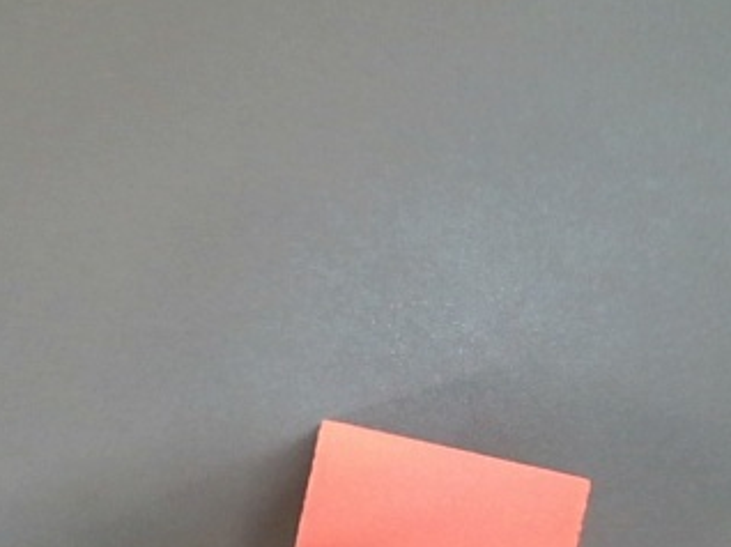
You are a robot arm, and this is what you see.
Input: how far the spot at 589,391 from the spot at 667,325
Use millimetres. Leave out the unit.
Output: 30
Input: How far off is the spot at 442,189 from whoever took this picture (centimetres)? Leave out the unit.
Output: 27.2
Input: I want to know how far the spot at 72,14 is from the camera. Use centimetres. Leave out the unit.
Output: 27.8
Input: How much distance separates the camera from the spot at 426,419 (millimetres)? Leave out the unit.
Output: 260
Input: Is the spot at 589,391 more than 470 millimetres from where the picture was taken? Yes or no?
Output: no
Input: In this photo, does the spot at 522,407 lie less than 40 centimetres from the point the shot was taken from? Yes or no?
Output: yes
